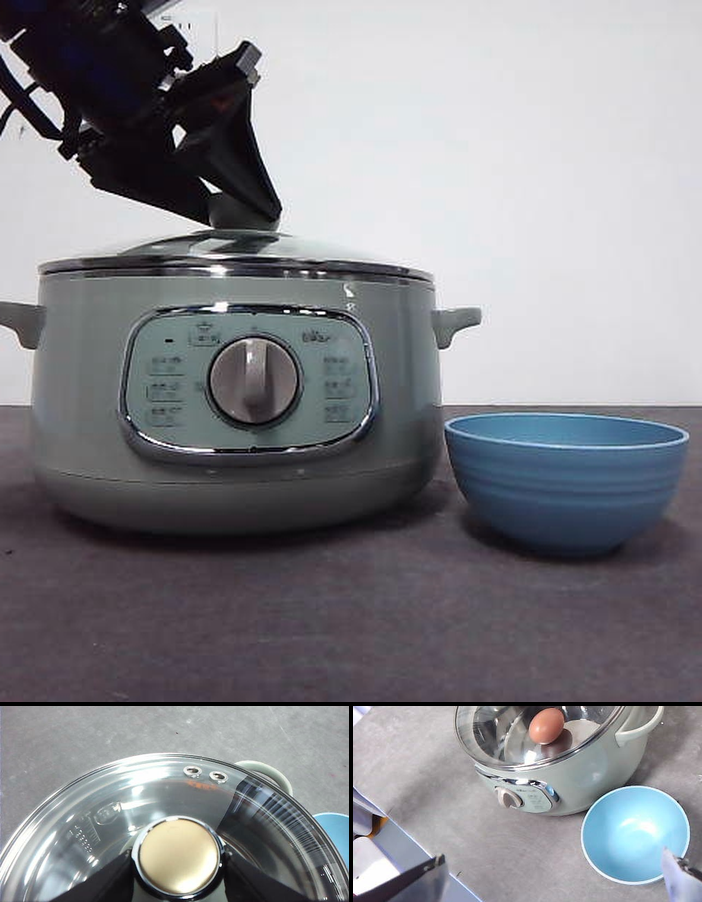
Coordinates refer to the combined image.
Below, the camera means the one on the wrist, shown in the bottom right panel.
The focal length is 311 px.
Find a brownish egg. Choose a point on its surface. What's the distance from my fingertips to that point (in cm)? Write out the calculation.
Where the fingertips would meet: at (557, 862), depth ≈ 13.4 cm
Brownish egg: at (547, 726), depth ≈ 43.2 cm
Ahead = object depth - fingertip depth = 43.2 - 13.4 = 29.8 cm
Right of the fingertips ≈ -1.5 cm
Down from the fingertips ≈ -13.2 cm
Total distance = √(ahead² + right² + down²) = √(29.8² + (-1.5)² + (-13.2)²) = 32.6 cm
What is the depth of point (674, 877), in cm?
12.2
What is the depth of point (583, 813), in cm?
44.7
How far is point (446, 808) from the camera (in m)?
0.54
